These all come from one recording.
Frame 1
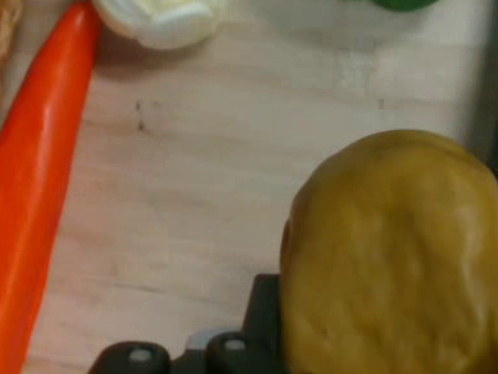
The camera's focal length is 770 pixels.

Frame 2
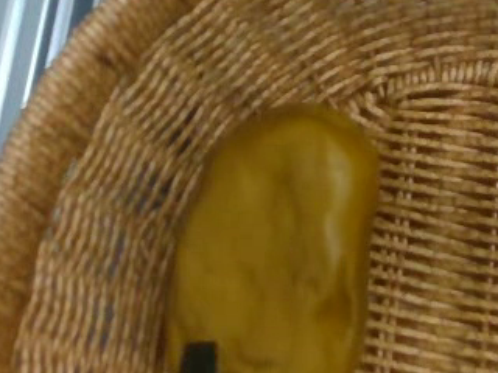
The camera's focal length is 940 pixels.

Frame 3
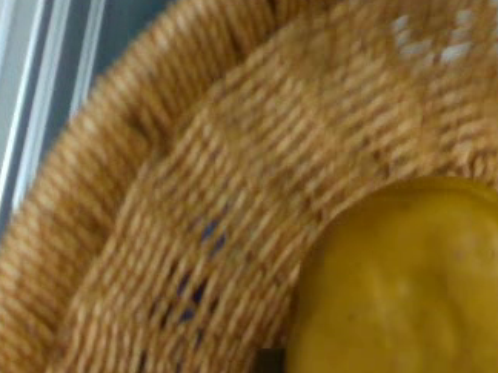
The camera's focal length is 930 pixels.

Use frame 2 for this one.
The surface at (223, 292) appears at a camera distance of 24.7 centimetres.
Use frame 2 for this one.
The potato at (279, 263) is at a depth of 24.5 centimetres.
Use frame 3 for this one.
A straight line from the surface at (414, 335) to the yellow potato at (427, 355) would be 0.4 centimetres long.
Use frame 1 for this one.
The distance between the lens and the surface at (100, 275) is 30.1 centimetres.
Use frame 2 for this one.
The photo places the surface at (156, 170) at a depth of 29.5 centimetres.
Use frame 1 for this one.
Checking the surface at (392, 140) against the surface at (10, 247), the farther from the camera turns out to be the surface at (10, 247).
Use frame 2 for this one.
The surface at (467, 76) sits 29.5 centimetres from the camera.
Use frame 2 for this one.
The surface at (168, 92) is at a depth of 28.9 centimetres.
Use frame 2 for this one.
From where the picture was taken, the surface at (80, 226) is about 27.9 centimetres away.
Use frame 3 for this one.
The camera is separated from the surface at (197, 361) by 22.7 centimetres.
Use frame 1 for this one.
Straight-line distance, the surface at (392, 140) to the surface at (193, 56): 15.8 centimetres.
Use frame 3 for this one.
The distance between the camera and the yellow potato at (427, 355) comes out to 14.9 centimetres.
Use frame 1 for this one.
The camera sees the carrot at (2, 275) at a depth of 28.3 centimetres.
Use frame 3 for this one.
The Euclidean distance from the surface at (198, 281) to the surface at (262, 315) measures 1.9 centimetres.
